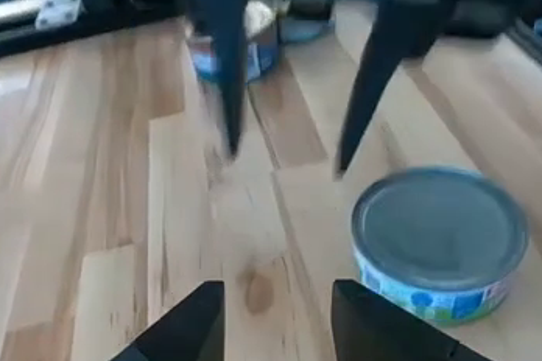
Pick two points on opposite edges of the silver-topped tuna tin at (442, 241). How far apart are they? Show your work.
Physical size ≈ 8.2 cm
Opposite edges: (357, 199), (512, 276)
Size in the image = √((512 - 357)² + (276 - 199)²) = 173 px
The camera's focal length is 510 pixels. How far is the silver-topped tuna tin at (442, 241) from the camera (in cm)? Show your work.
Depth = focal length × physical size / size in the image = 510 × 8.2 / 173 = 24.2 cm
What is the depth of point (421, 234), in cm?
25.4
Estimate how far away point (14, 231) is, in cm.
36.5
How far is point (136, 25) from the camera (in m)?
0.580
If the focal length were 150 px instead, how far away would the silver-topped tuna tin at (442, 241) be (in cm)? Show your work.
Depth = focal length × physical size / size in the image = 150 × 8.2 / 173 = 7.1 cm
